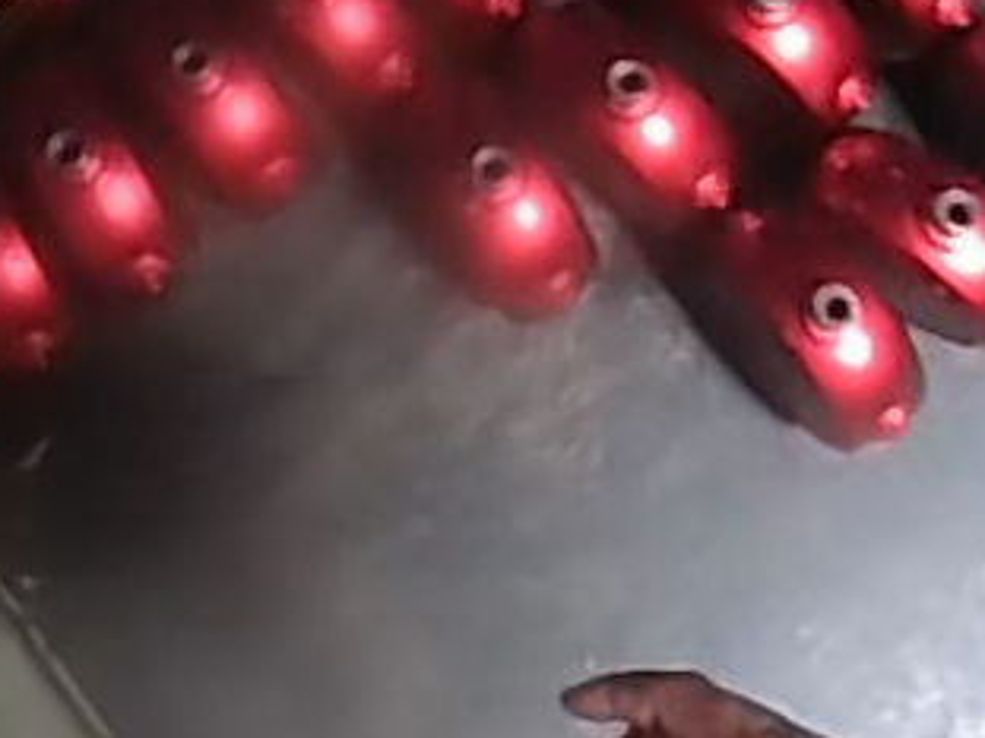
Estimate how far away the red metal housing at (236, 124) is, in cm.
100.7
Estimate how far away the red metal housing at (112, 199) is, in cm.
99.7
